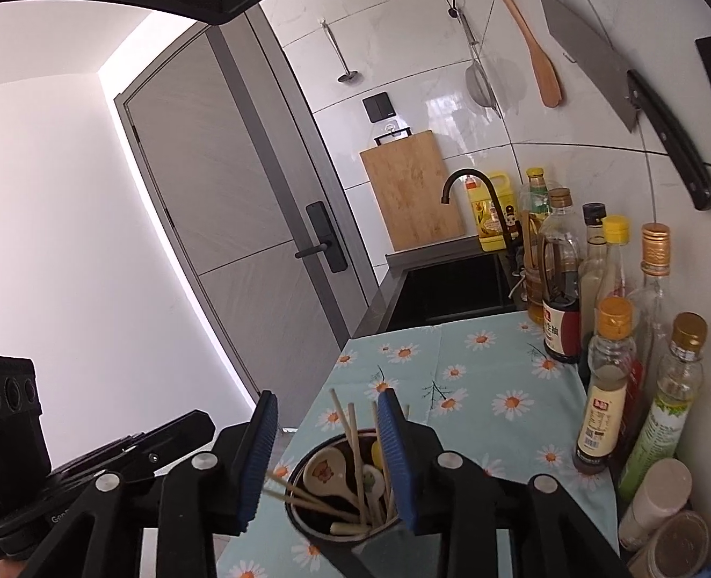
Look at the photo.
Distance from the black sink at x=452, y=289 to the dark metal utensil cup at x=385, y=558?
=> 97.1 centimeters
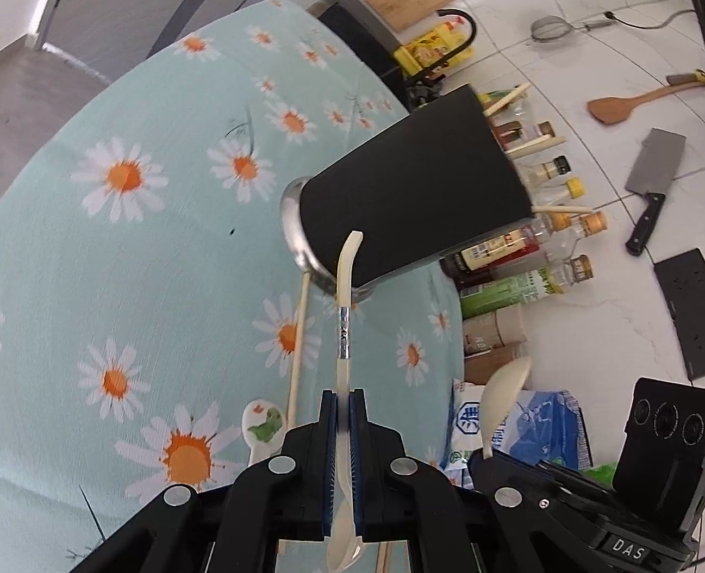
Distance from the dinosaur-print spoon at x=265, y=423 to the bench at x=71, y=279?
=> 13.3 centimeters
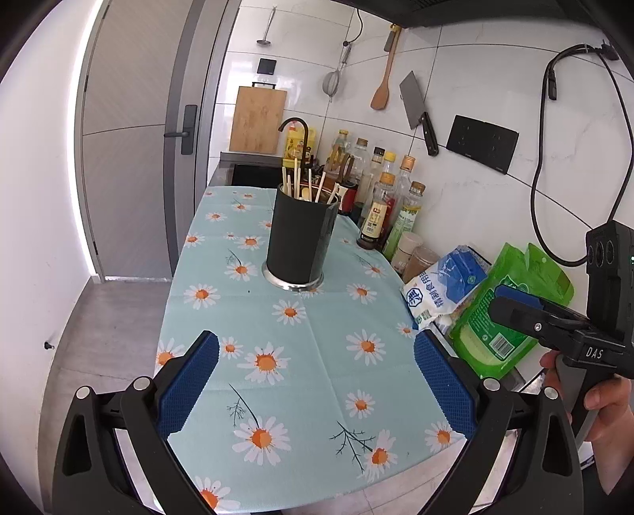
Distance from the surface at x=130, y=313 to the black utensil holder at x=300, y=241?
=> 151.0 centimeters
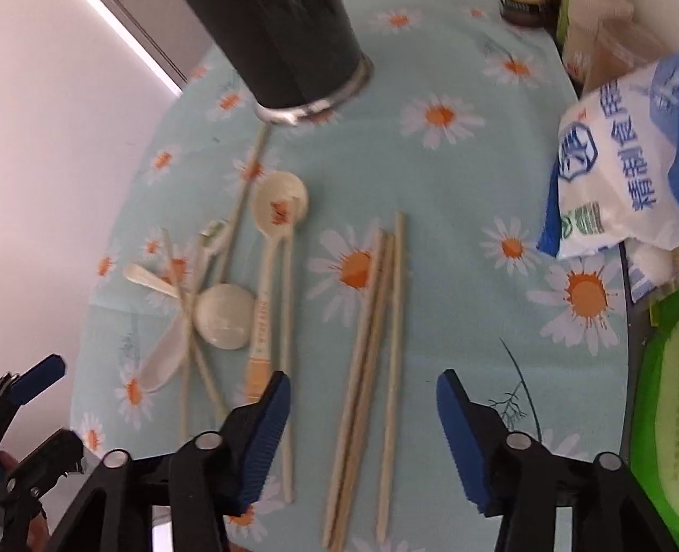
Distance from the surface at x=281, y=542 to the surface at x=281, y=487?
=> 4.1 centimeters
